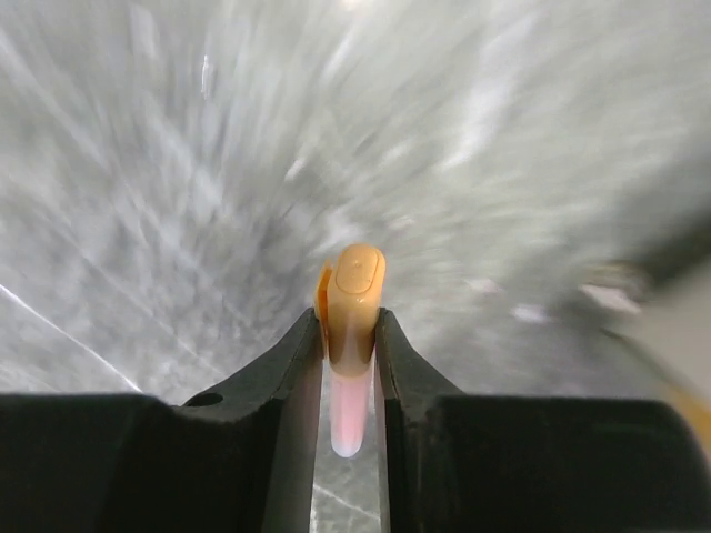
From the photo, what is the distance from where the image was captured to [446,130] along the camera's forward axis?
0.609ft

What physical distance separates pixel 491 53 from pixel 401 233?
85 millimetres

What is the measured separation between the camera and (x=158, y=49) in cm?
15.1

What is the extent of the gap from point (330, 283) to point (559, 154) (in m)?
0.13

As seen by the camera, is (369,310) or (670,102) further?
(670,102)

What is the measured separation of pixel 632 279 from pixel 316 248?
6.77 inches

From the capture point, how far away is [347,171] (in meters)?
0.19

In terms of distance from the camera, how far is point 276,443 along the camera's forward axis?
2.43 inches

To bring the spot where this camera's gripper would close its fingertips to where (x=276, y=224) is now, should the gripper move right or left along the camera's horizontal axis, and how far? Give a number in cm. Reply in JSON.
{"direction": "left", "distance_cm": 3.4}

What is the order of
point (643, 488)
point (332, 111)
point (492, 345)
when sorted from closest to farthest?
point (643, 488) → point (332, 111) → point (492, 345)

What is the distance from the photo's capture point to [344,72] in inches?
6.52

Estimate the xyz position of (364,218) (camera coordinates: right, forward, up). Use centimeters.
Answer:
(0.0, 20.3, 2.1)

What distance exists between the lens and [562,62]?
0.18 meters

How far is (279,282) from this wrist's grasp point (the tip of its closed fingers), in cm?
7.5

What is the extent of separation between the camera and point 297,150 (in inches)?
7.06

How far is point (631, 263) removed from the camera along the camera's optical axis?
0.25 meters

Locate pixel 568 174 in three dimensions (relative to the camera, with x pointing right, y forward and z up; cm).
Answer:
(9.8, 20.8, 4.3)

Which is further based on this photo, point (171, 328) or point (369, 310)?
point (171, 328)

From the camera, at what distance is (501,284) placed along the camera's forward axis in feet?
0.79

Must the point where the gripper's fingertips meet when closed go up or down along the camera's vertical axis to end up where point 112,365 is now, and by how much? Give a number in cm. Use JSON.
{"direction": "down", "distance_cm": 3.5}

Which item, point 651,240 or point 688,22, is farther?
point 651,240

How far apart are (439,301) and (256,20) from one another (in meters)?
0.16

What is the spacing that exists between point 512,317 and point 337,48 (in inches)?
6.93

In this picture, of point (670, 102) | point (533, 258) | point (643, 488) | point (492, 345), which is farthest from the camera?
point (492, 345)

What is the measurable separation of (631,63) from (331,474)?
0.31 meters

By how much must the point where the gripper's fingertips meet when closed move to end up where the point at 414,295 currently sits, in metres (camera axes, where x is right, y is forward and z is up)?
(0.032, 0.085, 0.002)

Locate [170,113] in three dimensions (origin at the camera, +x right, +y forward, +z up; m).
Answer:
(-0.073, 0.163, 0.057)
